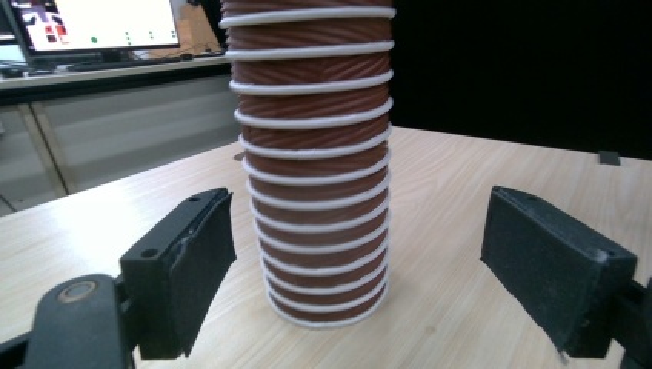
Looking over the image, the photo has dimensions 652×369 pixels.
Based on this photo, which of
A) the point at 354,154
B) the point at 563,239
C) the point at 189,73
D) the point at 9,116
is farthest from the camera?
the point at 189,73

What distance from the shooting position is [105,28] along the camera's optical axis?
4.768 feet

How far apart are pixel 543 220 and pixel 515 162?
0.411 m

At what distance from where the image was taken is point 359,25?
146 mm

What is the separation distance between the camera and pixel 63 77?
104.5 cm

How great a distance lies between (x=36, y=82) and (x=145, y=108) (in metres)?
0.364

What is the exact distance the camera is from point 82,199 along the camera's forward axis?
0.408 metres

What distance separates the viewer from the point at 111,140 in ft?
4.211

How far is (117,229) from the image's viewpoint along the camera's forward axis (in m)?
0.336

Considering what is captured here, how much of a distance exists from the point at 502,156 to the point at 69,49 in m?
1.692

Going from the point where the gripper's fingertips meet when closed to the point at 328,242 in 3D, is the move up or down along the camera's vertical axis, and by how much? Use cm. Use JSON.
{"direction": "down", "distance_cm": 2.4}

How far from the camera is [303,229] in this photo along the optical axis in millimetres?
177

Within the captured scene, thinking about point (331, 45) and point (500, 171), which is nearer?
point (331, 45)

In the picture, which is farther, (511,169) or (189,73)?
(189,73)

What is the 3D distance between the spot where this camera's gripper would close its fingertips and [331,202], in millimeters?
58

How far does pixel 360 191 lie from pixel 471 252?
142mm

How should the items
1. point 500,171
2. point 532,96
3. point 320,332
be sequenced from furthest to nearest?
1. point 532,96
2. point 500,171
3. point 320,332

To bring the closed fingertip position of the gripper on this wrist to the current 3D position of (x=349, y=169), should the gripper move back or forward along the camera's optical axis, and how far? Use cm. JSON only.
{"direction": "forward", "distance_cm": 5.5}

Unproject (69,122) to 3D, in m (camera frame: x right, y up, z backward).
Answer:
(-0.910, 0.223, -1.174)

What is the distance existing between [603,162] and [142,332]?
0.539 m

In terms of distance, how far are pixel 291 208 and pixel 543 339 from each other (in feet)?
0.536

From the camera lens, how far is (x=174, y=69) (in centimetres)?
132.0

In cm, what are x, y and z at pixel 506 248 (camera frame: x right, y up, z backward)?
(4.9, -1.7, -9.0)

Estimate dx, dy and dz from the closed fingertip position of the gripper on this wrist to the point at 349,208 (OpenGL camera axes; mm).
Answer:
(3, -5, -64)

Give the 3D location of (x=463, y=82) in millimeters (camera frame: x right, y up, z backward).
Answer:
(307, 230, -743)

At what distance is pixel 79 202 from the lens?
0.402m

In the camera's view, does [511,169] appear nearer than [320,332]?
No
